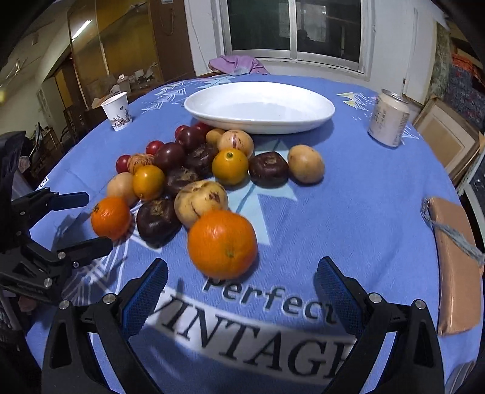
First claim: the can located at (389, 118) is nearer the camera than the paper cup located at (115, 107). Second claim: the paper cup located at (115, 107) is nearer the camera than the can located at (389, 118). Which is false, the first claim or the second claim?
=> the second claim
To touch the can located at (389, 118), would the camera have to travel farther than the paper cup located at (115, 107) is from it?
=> no
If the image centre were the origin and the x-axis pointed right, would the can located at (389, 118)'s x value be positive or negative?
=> positive
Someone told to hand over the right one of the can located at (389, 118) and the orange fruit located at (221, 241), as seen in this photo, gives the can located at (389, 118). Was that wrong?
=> no
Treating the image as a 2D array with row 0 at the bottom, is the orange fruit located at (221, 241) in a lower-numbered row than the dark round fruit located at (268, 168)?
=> yes
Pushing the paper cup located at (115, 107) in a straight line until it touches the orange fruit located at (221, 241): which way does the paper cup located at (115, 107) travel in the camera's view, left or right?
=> right
